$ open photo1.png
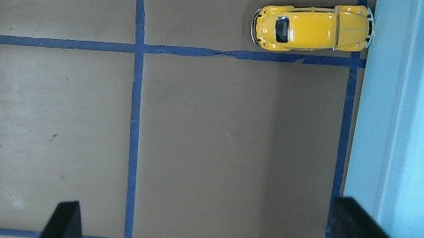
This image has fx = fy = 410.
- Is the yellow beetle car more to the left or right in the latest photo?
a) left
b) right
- b)
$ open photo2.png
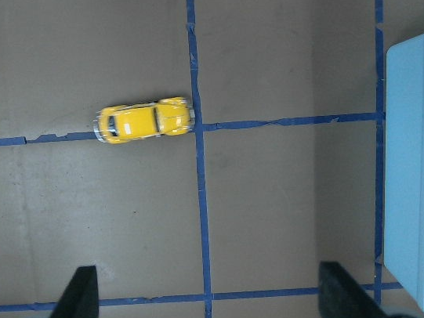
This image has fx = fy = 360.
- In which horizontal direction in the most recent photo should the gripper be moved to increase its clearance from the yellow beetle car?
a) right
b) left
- a)
